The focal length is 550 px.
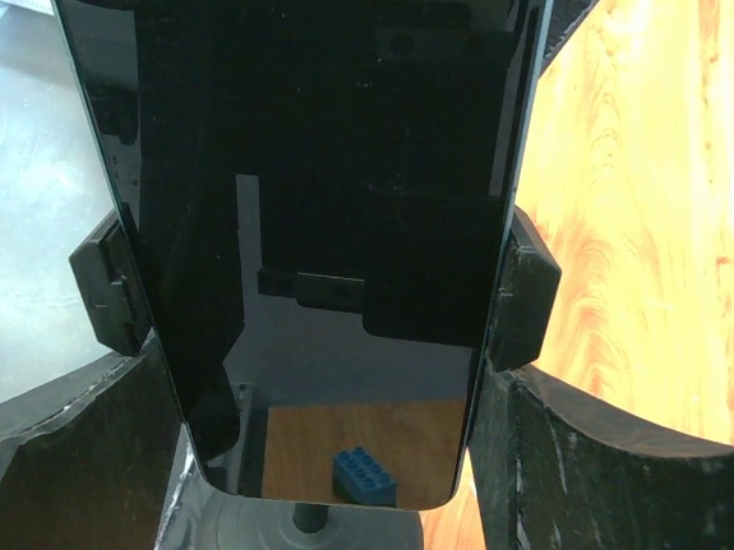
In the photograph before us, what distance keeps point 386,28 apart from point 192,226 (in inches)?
1.93

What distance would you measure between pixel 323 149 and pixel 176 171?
26 millimetres

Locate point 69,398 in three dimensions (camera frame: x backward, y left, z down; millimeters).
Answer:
(-89, 49, 21)

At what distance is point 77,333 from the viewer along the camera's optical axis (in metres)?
0.413

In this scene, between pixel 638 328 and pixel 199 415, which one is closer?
pixel 199 415

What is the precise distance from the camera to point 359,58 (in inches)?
3.16

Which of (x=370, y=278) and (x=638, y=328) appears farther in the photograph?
(x=638, y=328)

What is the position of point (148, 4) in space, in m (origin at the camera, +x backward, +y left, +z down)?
(-0.078, 0.032, -0.040)

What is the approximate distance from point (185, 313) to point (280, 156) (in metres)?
0.042

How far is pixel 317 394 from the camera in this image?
0.321 feet

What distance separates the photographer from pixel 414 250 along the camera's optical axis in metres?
0.100

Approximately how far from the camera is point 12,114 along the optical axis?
527 mm

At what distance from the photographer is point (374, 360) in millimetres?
116

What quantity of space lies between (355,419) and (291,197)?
3.9cm

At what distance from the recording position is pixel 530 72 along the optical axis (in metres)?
0.082

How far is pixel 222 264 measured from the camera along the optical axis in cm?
10.5

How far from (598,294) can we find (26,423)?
1.336ft

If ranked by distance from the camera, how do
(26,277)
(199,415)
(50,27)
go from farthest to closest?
(50,27) → (26,277) → (199,415)

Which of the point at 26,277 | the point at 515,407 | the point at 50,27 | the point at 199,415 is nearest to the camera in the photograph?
the point at 515,407

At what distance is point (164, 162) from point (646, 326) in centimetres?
39.6

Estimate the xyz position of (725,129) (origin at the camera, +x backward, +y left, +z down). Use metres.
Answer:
(-0.486, -0.313, -0.127)

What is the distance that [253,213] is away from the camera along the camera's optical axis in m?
0.098

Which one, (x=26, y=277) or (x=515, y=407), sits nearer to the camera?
(x=515, y=407)
